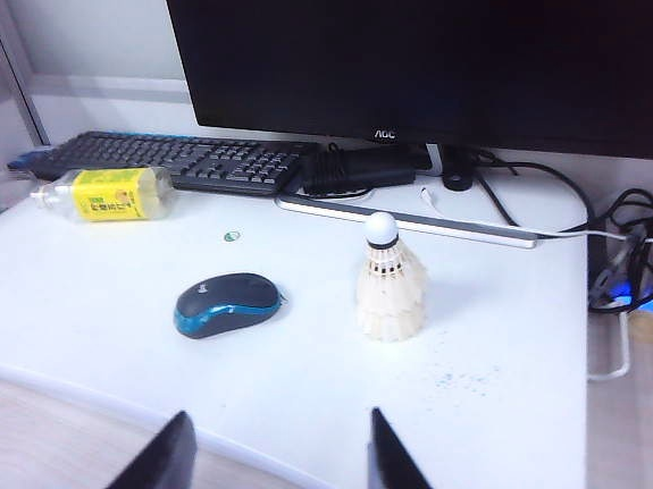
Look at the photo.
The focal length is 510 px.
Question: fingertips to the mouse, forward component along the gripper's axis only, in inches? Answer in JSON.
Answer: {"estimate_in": 11.3}

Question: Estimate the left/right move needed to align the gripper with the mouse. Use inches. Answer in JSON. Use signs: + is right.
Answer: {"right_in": -3.8}

